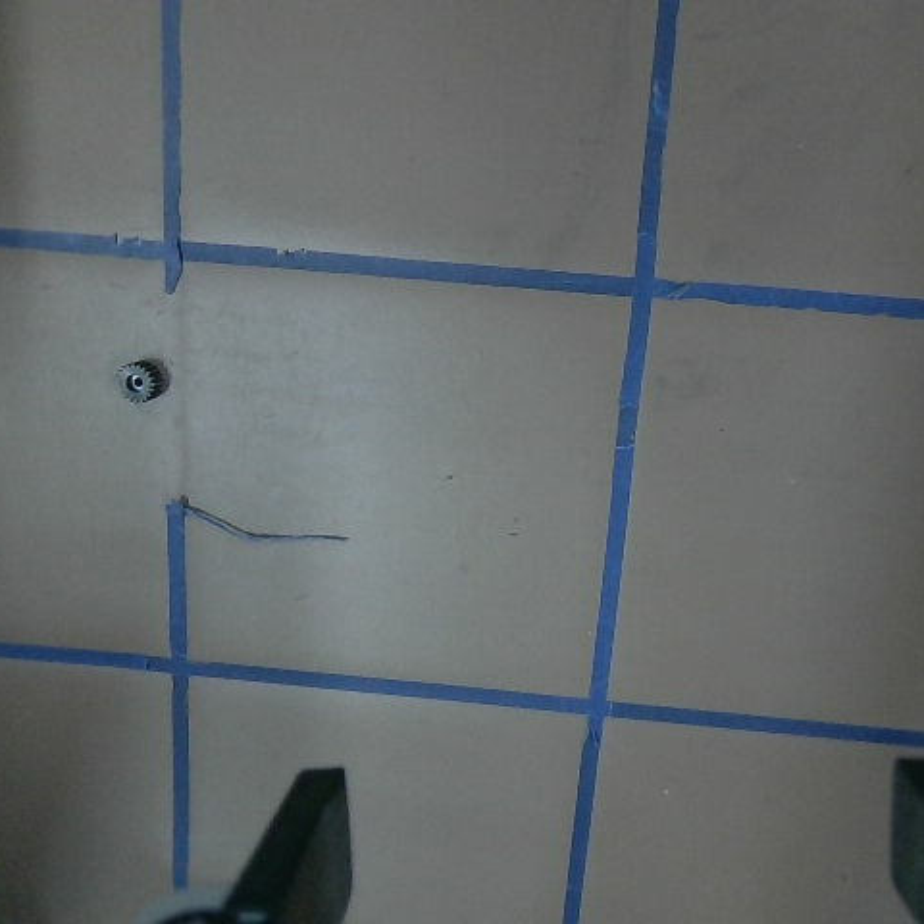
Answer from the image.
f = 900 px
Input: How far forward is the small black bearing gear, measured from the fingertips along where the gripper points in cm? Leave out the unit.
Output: 32.8
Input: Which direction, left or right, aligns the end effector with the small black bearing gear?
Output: left
